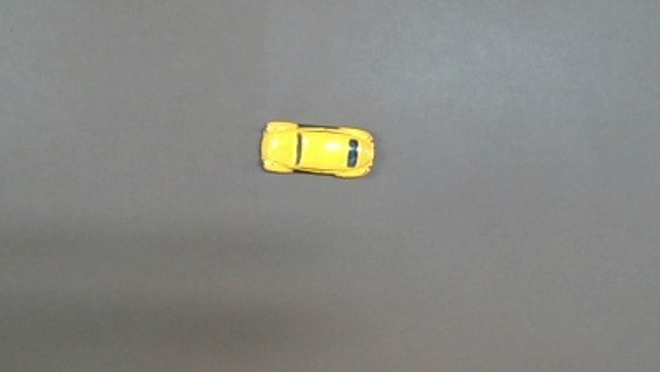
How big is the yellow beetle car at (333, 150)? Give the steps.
Actual size ~ 10.6 cm
Edge pixels: (261, 145), (375, 154)
Apparent size = sqrt((375 - 261)**2 + (154 - 145)**2) = 114 px
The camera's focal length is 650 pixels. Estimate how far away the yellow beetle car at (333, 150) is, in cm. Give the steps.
Depth = focal length * actual size / apparent size = 650 * 10.6 / 114 = 60.4 cm
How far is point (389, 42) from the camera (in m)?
0.62
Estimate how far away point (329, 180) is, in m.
0.63
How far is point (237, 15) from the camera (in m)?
0.62
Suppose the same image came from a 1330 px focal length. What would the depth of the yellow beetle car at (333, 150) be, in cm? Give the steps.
Depth = focal length * actual size / apparent size = 1330 * 10.6 / 114 = 123.7 cm
